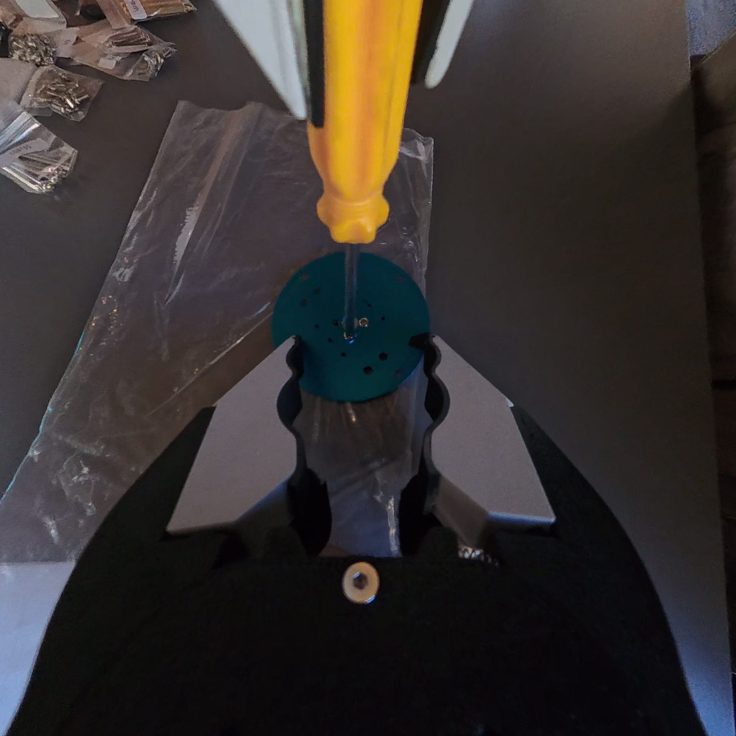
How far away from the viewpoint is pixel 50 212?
181mm

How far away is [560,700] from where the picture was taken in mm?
39

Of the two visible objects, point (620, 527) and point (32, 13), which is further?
point (32, 13)

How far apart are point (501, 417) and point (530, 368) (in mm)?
81

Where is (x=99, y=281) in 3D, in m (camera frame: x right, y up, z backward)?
(-0.146, 0.047, -0.168)

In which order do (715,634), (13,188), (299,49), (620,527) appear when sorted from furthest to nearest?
(13,188)
(715,634)
(620,527)
(299,49)

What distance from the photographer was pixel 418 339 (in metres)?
0.15

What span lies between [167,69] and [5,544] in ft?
0.97

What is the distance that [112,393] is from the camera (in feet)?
0.49

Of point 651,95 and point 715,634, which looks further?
point 651,95

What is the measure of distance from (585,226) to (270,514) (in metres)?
0.22

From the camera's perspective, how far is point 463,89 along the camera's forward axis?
20.9 centimetres

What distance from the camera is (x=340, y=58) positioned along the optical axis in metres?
0.04

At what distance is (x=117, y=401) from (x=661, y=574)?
25.5 cm

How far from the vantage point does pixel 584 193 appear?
185mm

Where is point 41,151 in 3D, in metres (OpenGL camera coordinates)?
(-0.201, 0.133, -0.190)

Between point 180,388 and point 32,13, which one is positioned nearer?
point 180,388

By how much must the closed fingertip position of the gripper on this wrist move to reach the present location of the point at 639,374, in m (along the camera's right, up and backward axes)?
(0.136, -0.018, -0.001)

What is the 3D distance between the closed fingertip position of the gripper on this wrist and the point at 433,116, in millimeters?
164

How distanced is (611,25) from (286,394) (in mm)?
356

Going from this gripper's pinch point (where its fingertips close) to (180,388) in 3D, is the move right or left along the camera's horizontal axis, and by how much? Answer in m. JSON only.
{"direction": "left", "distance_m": 0.092}

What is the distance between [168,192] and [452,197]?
170mm

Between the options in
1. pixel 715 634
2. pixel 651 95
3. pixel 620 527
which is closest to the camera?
pixel 620 527

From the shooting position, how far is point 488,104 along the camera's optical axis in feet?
0.68

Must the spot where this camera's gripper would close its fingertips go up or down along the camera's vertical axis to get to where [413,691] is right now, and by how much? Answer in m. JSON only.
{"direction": "down", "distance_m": 0.056}

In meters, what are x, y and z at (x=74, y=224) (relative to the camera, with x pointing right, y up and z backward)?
(-0.170, 0.083, -0.178)

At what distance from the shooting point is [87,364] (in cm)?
15.5
